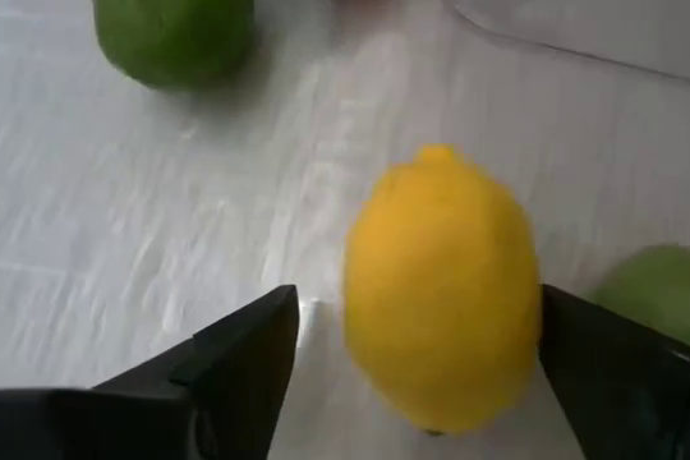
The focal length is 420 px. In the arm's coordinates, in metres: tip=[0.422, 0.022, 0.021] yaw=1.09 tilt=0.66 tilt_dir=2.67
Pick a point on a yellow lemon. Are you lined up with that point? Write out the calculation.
Yellow lemon: pixel (442, 288)
Spot straight below the gripper: (414, 306)
Error right in the picture ~ 0.004 m
Error up in the picture ~ 0.000 m
Picture right, in the arm's axes = (cos(yaw), sin(yaw)) = (cos(1.09), sin(1.09)) = (0.462, 0.887)
Picture up, in the arm's axes = (-sin(yaw), cos(yaw)) = (-0.887, 0.462)
Move = error right * picture right + error up * picture up = 0.004 * (0.462, 0.887) + 0.000 * (-0.887, 0.462) = (0.002, 0.004) m
Goal = tip + move = (0.422, 0.022) + (0.002, 0.004) = (0.424, 0.026) m
Distance to move = sqrt(0.002**2 + 0.004**2) = 0.004 m
Lined up (within 0.02 m)? 0.004 < 0.02, so yes
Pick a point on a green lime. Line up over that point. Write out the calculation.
Green lime: pixel (173, 37)
Spot straight below the gripper: (414, 306)
Error right in the picture ~ -0.071 m
Error up in the picture ~ 0.077 m
Picture right, in the arm's axes = (cos(yaw), sin(yaw)) = (cos(1.09), sin(1.09)) = (0.462, 0.887)
Picture up, in the arm's axes = (-sin(yaw), cos(yaw)) = (-0.887, 0.462)
Move = error right * picture right + error up * picture up = -0.071 * (0.462, 0.887) + 0.077 * (-0.887, 0.462) = (-0.101, -0.027) m
Goal = tip + move = (0.422, 0.022) + (-0.101, -0.027) = (0.321, -0.005) m
Distance to move = sqrt((-0.101)**2 + (-0.027)**2) = 0.105 m
Lined up to begin with (within 0.02 m)? 0.105 >= 0.02, so no
